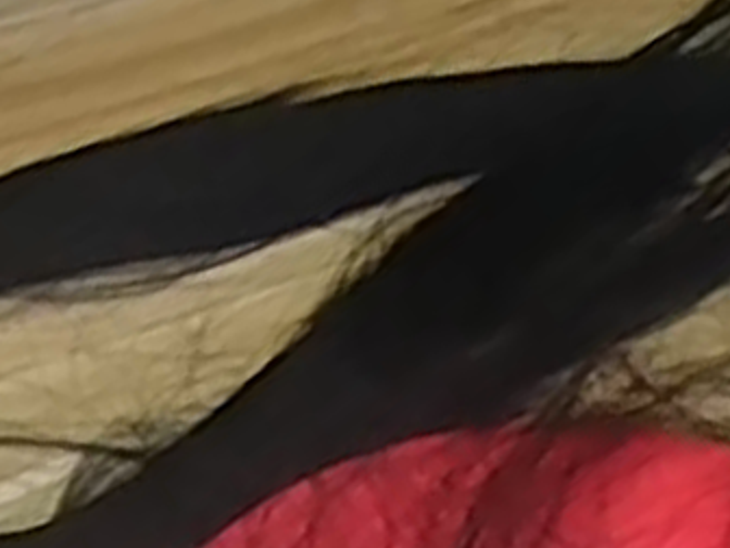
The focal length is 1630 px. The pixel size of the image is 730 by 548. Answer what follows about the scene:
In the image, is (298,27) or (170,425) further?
(298,27)

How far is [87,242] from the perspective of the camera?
401 millimetres

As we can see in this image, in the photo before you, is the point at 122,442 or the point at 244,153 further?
the point at 244,153

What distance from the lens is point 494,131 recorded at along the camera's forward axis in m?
0.42

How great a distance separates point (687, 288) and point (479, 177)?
5.8cm

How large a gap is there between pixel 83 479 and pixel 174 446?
0.81 inches

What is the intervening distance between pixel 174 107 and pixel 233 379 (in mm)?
97

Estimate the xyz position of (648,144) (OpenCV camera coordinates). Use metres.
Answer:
(0.072, -0.033, 0.417)

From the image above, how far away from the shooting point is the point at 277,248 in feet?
1.30

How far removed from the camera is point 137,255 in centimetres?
39.8

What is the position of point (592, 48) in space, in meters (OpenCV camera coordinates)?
(0.061, -0.061, 0.441)

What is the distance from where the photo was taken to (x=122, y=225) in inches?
15.93

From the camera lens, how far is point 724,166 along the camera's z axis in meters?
0.42

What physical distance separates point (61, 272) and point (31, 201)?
0.03 meters

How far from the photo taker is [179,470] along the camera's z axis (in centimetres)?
35.2

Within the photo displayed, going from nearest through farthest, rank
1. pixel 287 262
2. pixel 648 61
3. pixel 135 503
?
1. pixel 135 503
2. pixel 287 262
3. pixel 648 61

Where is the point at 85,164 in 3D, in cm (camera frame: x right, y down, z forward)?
(-7.2, -2.8, 42.0)

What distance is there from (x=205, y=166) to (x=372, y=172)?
0.142 ft

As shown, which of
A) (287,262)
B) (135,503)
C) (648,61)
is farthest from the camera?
(648,61)

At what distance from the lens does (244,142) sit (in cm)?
42.3

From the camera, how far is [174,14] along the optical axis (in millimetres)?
466

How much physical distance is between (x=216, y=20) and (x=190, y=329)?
0.12 m

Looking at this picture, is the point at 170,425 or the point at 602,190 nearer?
the point at 170,425
